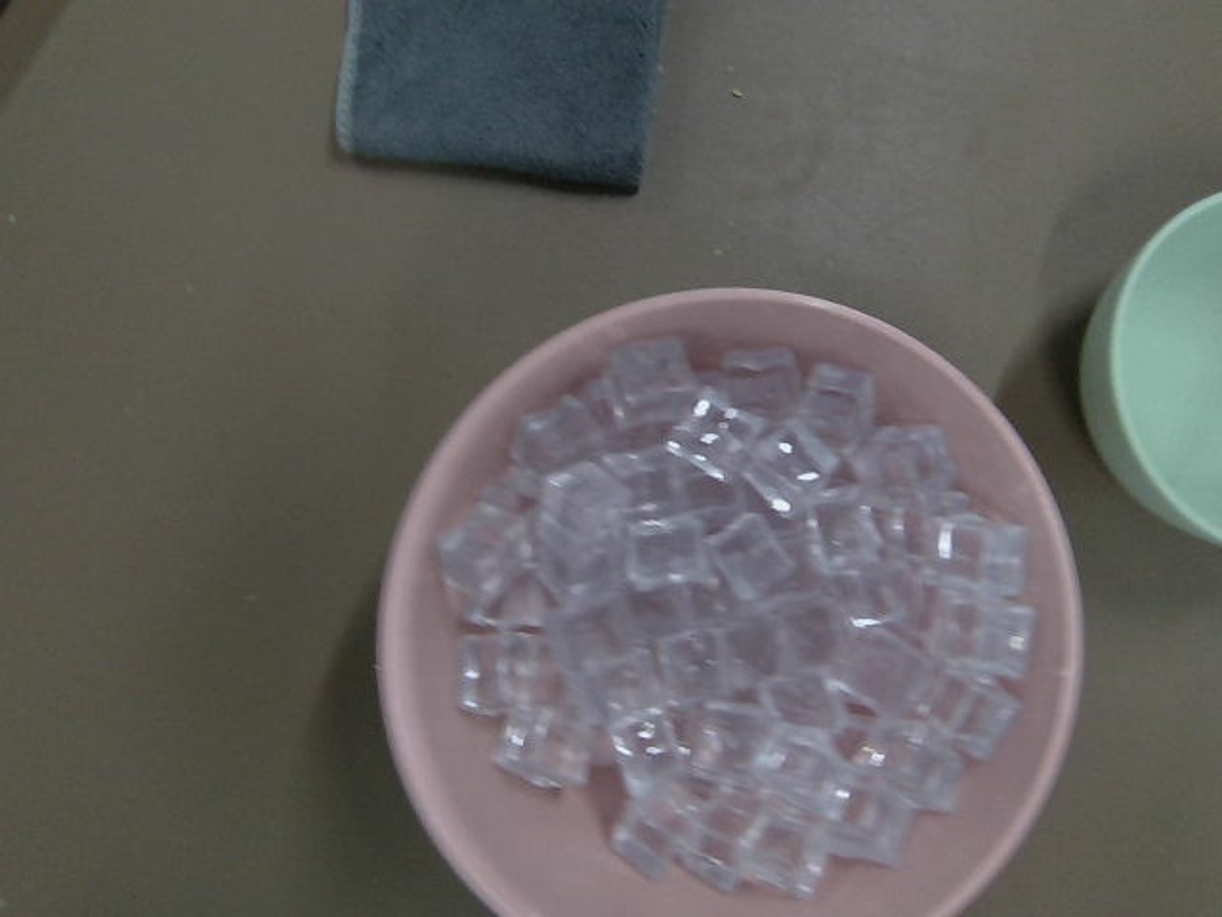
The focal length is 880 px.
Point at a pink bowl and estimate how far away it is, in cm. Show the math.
Pixel: (531, 851)
Opposite edges: (382, 602), (1079, 602)
Size in the image = 1079 − 382 = 697 px
Actual size ≈ 20.0 cm
Distance from the camera = focal length × actual size / size in the image = 880 × 20.0 / 697 = 25.3 cm
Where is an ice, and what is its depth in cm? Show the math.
Pixel: (715, 438)
Opposite edges: (683, 416), (746, 453)
Size in the image = √((746 − 683)² + (453 − 416)²) = 73 px
Actual size ≈ 2.4 cm
Distance from the camera = focal length × actual size / size in the image = 880 × 2.4 / 73 = 28.9 cm
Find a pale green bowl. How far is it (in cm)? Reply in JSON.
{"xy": [1152, 352], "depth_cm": 36.1}
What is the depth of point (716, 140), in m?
0.368
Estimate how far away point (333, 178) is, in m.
0.357
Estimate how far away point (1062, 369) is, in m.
0.366
